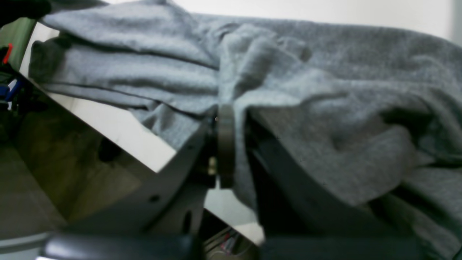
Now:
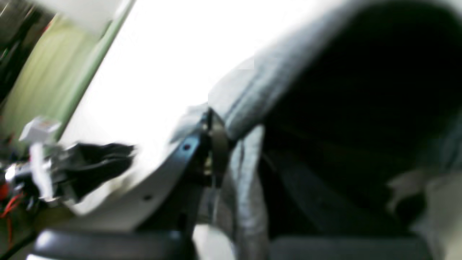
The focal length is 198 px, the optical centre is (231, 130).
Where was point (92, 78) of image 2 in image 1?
out of view
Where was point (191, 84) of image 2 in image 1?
out of view
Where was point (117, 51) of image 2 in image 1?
out of view
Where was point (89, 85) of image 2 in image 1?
out of view
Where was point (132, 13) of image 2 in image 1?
out of view
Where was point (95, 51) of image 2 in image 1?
out of view
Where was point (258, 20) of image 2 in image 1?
out of view
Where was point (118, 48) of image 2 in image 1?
out of view
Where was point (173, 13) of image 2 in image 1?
out of view
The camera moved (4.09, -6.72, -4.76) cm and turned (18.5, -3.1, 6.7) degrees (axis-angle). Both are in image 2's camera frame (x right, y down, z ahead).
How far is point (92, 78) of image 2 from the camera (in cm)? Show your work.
Same point in image 1: out of view, so can't triangulate
Depth by eye: about 58.1 cm
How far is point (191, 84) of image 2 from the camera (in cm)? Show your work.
Same point in image 1: out of view, so can't triangulate
Depth by eye: about 37.5 cm
